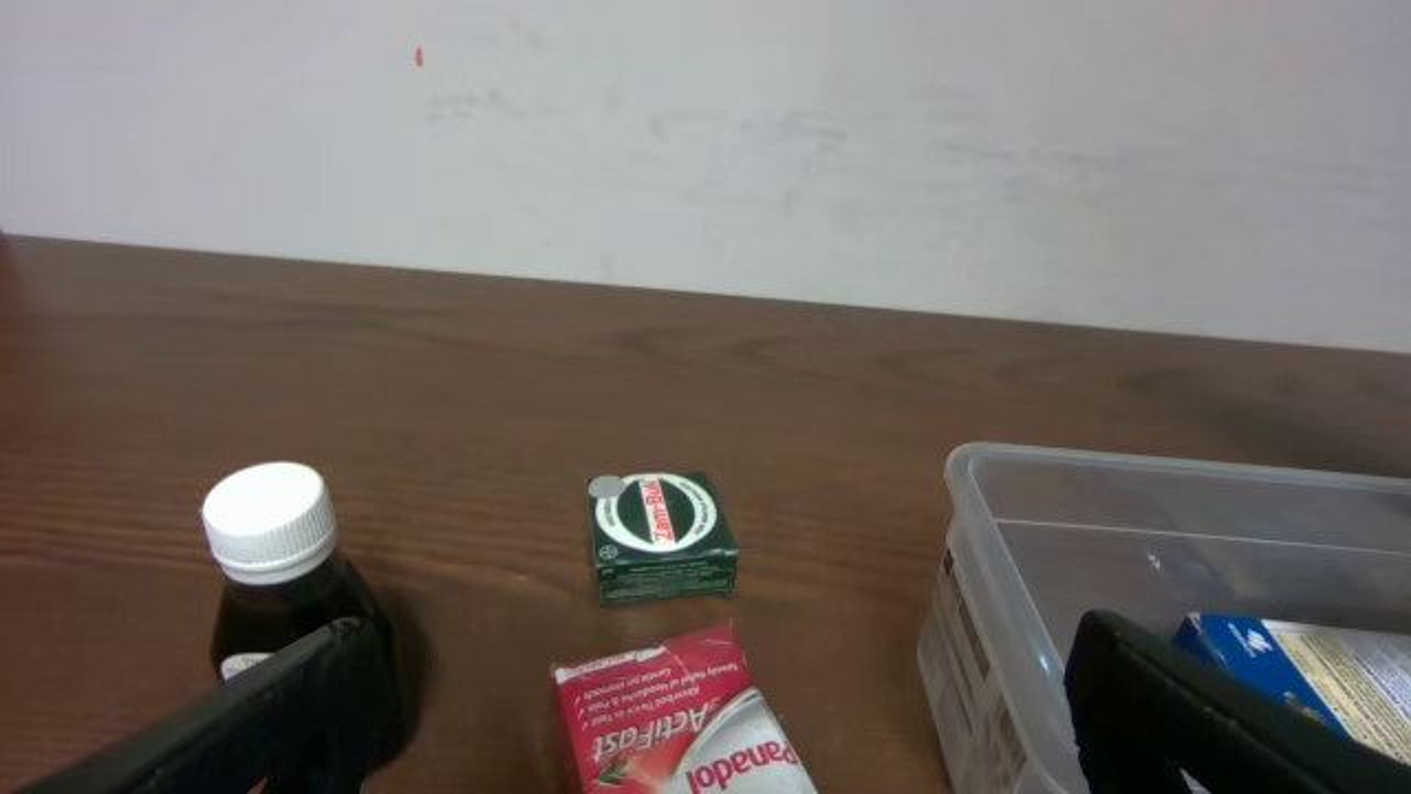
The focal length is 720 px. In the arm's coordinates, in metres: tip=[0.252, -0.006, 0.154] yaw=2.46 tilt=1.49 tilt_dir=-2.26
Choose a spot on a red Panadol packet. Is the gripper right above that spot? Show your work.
Red Panadol packet: at (669, 717)
Where the gripper would land: below the picture
Gap right in the picture: about 0.003 m
Gap up in the picture: about 0.082 m
Picture right, in the arm's axes = (cos(yaw), sin(yaw)) = (cos(2.46), sin(2.46)) = (-0.777, 0.630)
Picture up, in the arm's axes = (-sin(yaw), cos(yaw)) = (-0.630, -0.777)
Move = gap right * picture right + gap up * picture up = 0.003 * (-0.777, 0.630) + 0.082 * (-0.630, -0.777) = (-0.054, -0.062) m
Target = tip + move = (0.252, -0.006) + (-0.054, -0.062) = (0.198, -0.068) m
Distance to move = sqrt((-0.054)^2 + (-0.062)^2) = 0.082 m
Lined up (within 0.02 m)? 0.082 >= 0.02, so no
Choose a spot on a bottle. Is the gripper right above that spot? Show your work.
Bottle: at (296, 587)
Where the gripper would land: below the picture
Gap right in the picture: about -0.105 m
Gap up in the picture: about 0.077 m
Picture right, in the arm's axes = (cos(yaw), sin(yaw)) = (cos(2.46), sin(2.46)) = (-0.777, 0.630)
Picture up, in the arm's axes = (-sin(yaw), cos(yaw)) = (-0.630, -0.777)
Move = gap right * picture right + gap up * picture up = -0.105 * (-0.777, 0.630) + 0.077 * (-0.630, -0.777) = (0.033, -0.126) m
Target = tip + move = (0.252, -0.006) + (0.033, -0.126) = (0.285, -0.132) m
Distance to move = sqrt(0.033^2 + (-0.126)^2) = 0.130 m
Lined up (within 0.02 m)? 0.130 >= 0.02, so no
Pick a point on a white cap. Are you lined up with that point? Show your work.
White cap: at (267, 510)
Where the gripper would land: below the picture
Gap right in the picture: about -0.111 m
Gap up in the picture: about 0.083 m
Picture right, in the arm's axes = (cos(yaw), sin(yaw)) = (cos(2.46), sin(2.46)) = (-0.777, 0.630)
Picture up, in the arm's axes = (-sin(yaw), cos(yaw)) = (-0.630, -0.777)
Move = gap right * picture right + gap up * picture up = -0.111 * (-0.777, 0.630) + 0.083 * (-0.630, -0.777) = (0.034, -0.134) m
Target = tip + move = (0.252, -0.006) + (0.034, -0.134) = (0.286, -0.140) m
Distance to move = sqrt(0.034^2 + (-0.134)^2) = 0.138 m
Lined up (within 0.02 m)? 0.138 >= 0.02, so no
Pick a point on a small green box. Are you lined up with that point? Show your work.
Small green box: at (664, 541)
Where the gripper would land: below the picture
Gap right in the picture: about -0.003 m
Gap up in the picture: about 0.177 m
Picture right, in the arm's axes = (cos(yaw), sin(yaw)) = (cos(2.46), sin(2.46)) = (-0.777, 0.630)
Picture up, in the arm's axes = (-sin(yaw), cos(yaw)) = (-0.630, -0.777)
Move = gap right * picture right + gap up * picture up = -0.003 * (-0.777, 0.630) + 0.177 * (-0.630, -0.777) = (-0.109, -0.139) m
Target = tip + move = (0.252, -0.006) + (-0.109, -0.139) = (0.143, -0.145) m
Distance to move = sqrt((-0.109)^2 + (-0.139)^2) = 0.177 m
Lined up (within 0.02 m)? 0.177 >= 0.02, so no
